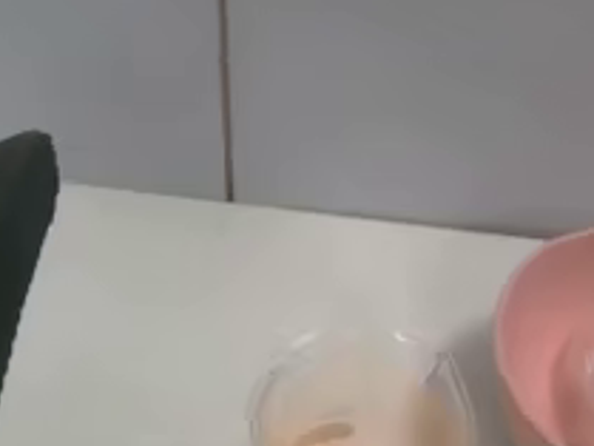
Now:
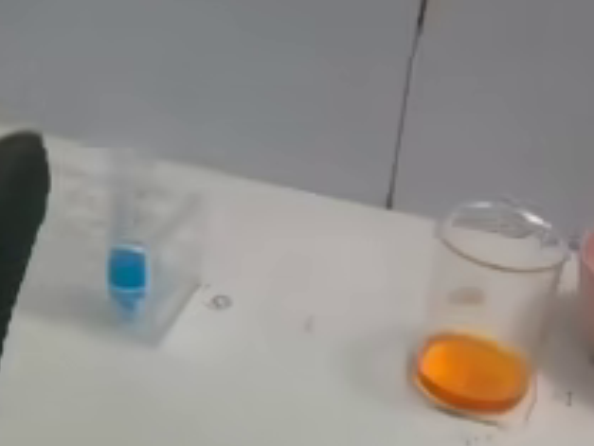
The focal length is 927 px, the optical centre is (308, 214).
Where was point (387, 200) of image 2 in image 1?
[227, 191]
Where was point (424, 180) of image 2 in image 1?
[272, 168]
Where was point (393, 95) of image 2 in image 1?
[205, 63]
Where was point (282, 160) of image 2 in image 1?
[70, 156]
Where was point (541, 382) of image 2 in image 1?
out of view
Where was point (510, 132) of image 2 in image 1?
[383, 100]
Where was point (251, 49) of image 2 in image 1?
out of view
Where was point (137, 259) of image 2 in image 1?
out of view
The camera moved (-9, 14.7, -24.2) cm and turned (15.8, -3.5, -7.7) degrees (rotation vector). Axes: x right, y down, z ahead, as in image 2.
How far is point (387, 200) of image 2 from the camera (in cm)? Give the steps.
Same point in image 1: (227, 191)
Lens distortion: small
Corrected for the turn = (227, 191) rotated by (-15.8, 3.5, 7.7) degrees = (269, 443)
Disparity in y = 443 - 200 = 243 px
Pixels from centre = 443 - 214 = 229 px
Depth = (focal length × move down - pixels from centre × move ahead) / disparity = (927 × 14.7 - 229 × (-24.2)) / 243 = (13626.9 - (-5541.8)) / 243 = 19168.7 / 243 = 78.9 cm
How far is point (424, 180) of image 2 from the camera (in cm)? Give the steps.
Same point in image 1: (272, 168)
Lens distortion: small
Corrected for the turn = (272, 168) rotated by (-15.8, 3.5, 7.7) degrees = (318, 426)
Disparity in y = 426 - 180 = 246 px
Pixels from centre = 426 - 214 = 212 px
Depth = (focal length × move down - pixels from centre × move ahead) / disparity = (927 × 14.7 - 212 × (-24.2)) / 246 = (13626.9 - (-5130.4)) / 246 = 18757.3 / 246 = 76.2 cm
